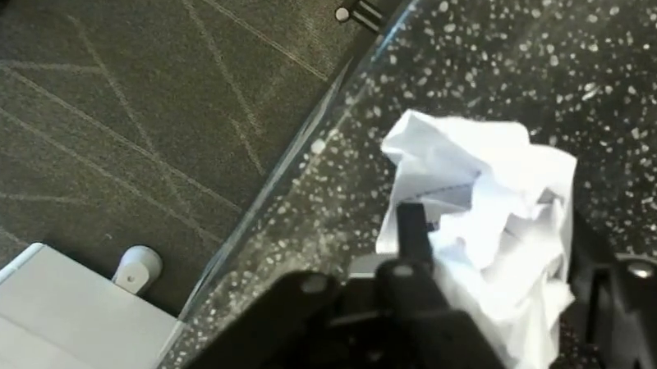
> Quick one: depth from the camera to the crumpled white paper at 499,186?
148 millimetres
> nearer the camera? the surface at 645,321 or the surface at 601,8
the surface at 645,321
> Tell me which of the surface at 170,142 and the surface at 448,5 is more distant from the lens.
the surface at 170,142
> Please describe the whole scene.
A black gripper reaches in from the bottom of the view towards a crumpled piece of white paper over a dark, speckled surface. Beyond the surface's slanted edge is a dark floor with pale lines. A white object with a rounded piece sticking out, possibly a caster wheel, is at the lower left.
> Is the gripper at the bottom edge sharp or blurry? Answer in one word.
Blurry
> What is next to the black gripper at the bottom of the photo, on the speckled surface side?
A crumpled piece of white paper is right next to the gripper, in front of its fingers.
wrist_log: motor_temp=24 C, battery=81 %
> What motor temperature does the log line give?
24 C
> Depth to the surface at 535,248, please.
143 millimetres
